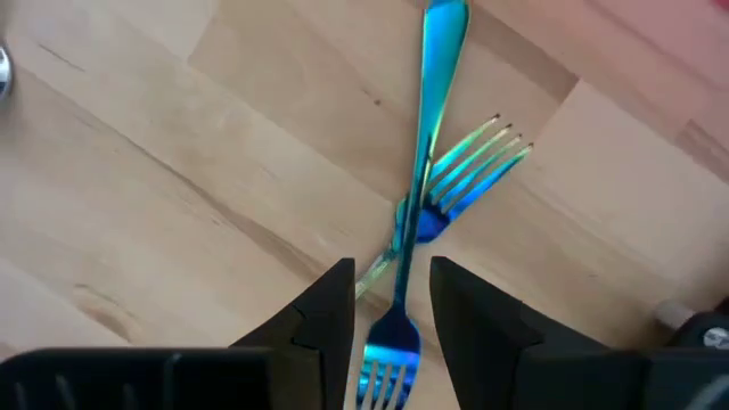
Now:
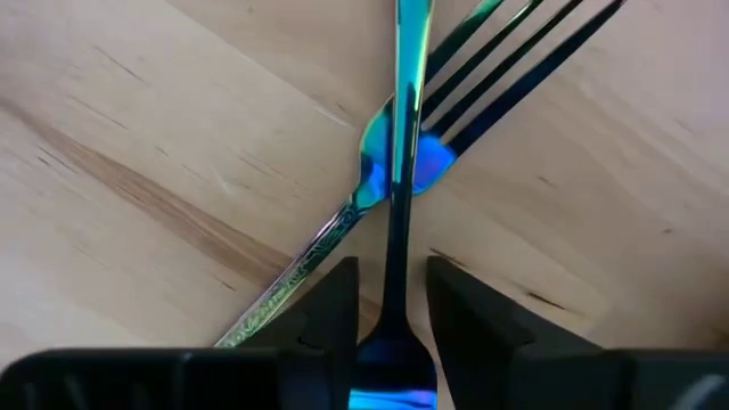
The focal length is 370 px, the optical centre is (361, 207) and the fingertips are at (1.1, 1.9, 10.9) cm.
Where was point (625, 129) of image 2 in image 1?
[560, 213]
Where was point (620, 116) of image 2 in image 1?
[555, 205]
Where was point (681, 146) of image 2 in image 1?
[596, 225]
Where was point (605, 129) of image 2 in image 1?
[547, 212]
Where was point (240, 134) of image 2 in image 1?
[332, 212]
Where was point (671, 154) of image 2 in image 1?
[590, 229]
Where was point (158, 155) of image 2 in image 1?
[285, 223]
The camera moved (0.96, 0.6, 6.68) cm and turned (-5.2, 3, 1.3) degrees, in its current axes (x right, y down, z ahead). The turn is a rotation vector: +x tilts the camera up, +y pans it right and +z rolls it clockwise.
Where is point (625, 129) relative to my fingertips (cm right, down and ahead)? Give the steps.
In image 1: (560, 213)
Lens distortion: small
Corrected for the turn = (560, 213) rotated by (5.2, -3, -1.3) degrees = (536, 175)
Shift in x = 536 - 625 = -89 px
Pixels from centre = 536 - 361 = 175 px
Depth = (focal length * move right - pixels from centre * move ahead) / shift = (370 * 0.96 - 175 * 6.68) / (-89) = (355.2 - 1169) / (-89) = -813.8 / (-89) = 9.1 cm
Right of the camera = (x - centre x) * depth / focal length = (625 - 361) * 9.1 / 370 = 6.5 cm
Down from the camera = (y - centre y) * depth / focal length = (129 - 207) * 9.1 / 370 = -1.9 cm
Offset = (right, down, depth) - fingertips = (6.5, -1.9, 9.1) - (1.1, 1.9, 10.9) = (5.4, -3.8, -1.8) cm
Between the fingers? no
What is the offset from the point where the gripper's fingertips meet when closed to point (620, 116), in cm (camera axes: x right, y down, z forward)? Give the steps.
In image 1: (555, 205)
Lens distortion: small
Corrected for the turn = (555, 205) rotated by (5.2, -3, -1.3) degrees = (531, 168)
Shift in x = 531 - 620 = -89 px
Pixels from centre = 531 - 361 = 170 px
Depth = (focal length * move right - pixels from centre * move ahead) / shift = (370 * 0.96 - 170 * 6.68) / (-89) = (355.2 - 1135.6) / (-89) = -780.4 / (-89) = 8.8 cm
Right of the camera = (x - centre x) * depth / focal length = (620 - 361) * 8.8 / 370 = 6.2 cm
Down from the camera = (y - centre y) * depth / focal length = (116 - 207) * 8.8 / 370 = -2.2 cm
Offset = (right, down, depth) - fingertips = (6.2, -2.2, 8.8) - (1.1, 1.9, 10.9) = (5.1, -4.1, -2.1) cm
Between the fingers? no
